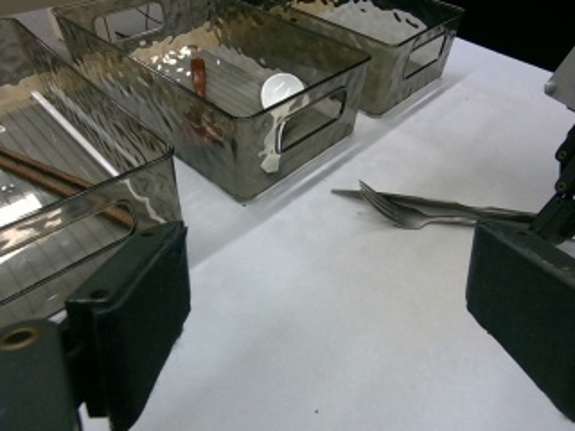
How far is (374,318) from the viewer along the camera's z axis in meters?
0.240

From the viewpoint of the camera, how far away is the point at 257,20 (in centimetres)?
39.9

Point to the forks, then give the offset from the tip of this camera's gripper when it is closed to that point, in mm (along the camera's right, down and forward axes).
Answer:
(419, 211), offset (91, -10, 193)

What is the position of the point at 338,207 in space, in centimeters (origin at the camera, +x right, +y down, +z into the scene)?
(4.1, -0.6, 30.7)

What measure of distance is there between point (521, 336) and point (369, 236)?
0.212 m

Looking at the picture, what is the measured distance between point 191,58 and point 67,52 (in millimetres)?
132

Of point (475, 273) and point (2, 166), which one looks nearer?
point (475, 273)

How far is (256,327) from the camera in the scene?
23.2cm

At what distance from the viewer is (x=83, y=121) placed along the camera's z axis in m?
0.331

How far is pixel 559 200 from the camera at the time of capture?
269 mm

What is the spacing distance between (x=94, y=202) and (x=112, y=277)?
0.149 meters

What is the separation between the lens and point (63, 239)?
0.267 meters

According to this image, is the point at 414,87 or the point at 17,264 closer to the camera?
the point at 17,264

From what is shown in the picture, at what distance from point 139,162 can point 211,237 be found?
7.4 cm

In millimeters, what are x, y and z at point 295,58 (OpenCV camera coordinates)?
(8, -156, 384)

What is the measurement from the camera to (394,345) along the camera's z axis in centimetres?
22.9

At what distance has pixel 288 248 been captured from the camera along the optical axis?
10.85 inches

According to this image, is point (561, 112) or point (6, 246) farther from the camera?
point (561, 112)
